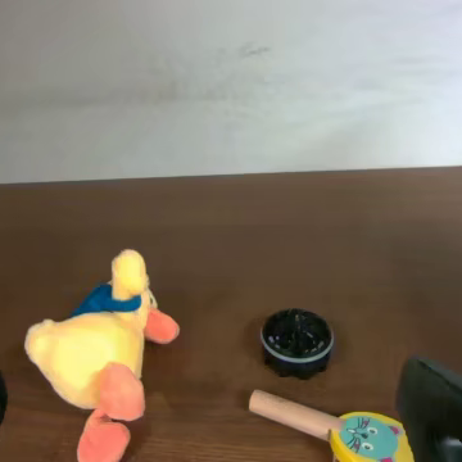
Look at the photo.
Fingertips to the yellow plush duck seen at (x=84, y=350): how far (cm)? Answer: approx 19.2 cm
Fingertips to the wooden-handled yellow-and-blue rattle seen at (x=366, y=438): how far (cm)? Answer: approx 18.9 cm
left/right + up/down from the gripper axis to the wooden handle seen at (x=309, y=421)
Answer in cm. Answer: 6.5 cm to the right and 14.4 cm down
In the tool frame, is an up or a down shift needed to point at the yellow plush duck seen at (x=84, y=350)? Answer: down
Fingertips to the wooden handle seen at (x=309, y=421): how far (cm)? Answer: approx 19.1 cm
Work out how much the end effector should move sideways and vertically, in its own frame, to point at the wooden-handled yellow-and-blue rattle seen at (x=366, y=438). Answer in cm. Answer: 9.3 cm to the right and 13.8 cm down
